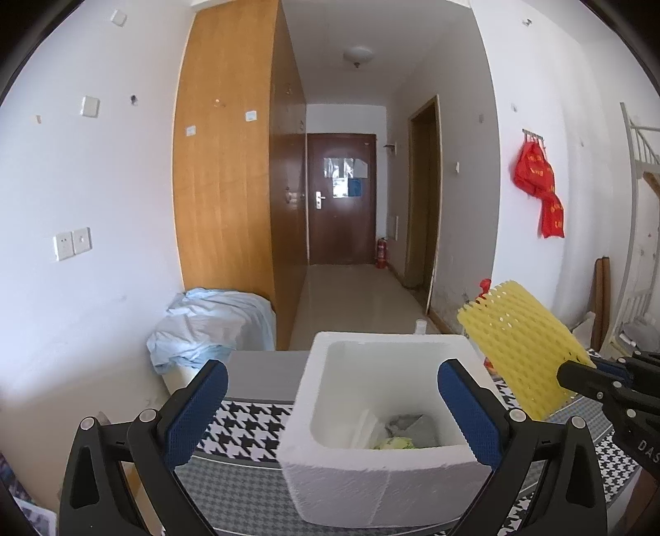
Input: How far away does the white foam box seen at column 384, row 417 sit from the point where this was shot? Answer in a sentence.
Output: The distance from the camera to the white foam box seen at column 384, row 417 is 303 millimetres.
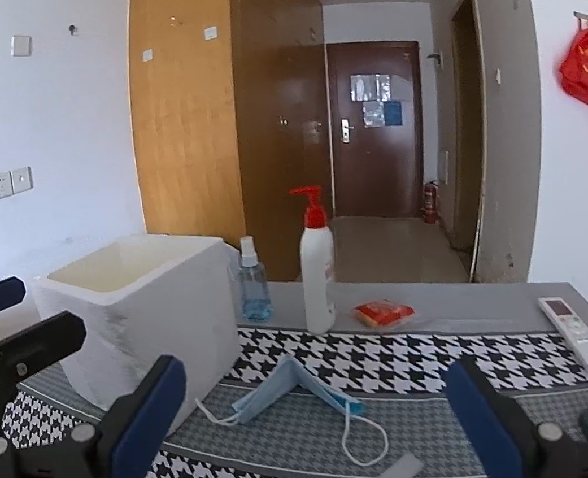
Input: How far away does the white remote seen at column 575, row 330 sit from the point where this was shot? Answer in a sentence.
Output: The distance from the camera to the white remote seen at column 575, row 330 is 347 millimetres.
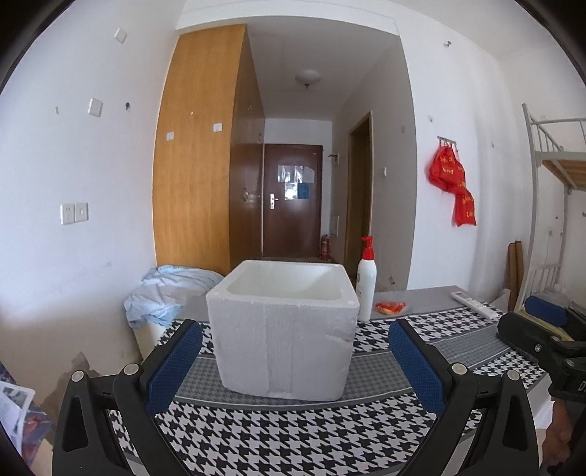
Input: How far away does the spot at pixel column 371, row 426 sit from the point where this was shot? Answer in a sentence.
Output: The distance from the camera to the spot at pixel column 371, row 426 is 222 millimetres.
